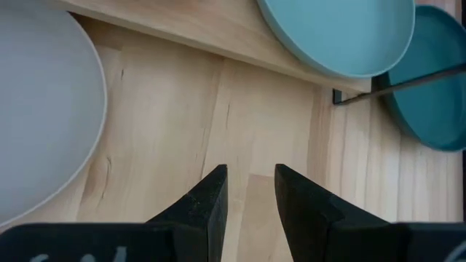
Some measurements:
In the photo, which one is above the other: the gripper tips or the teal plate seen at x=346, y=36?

the teal plate seen at x=346, y=36

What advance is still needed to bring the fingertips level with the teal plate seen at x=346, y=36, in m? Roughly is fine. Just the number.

0.16

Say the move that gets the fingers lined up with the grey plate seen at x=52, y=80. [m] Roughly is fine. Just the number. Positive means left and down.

(0.15, -0.03)

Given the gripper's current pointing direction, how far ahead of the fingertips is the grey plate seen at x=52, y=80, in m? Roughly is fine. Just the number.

0.09

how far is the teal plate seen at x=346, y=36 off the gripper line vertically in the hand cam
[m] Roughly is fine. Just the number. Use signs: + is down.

-0.06

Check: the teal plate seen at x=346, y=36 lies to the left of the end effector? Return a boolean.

false

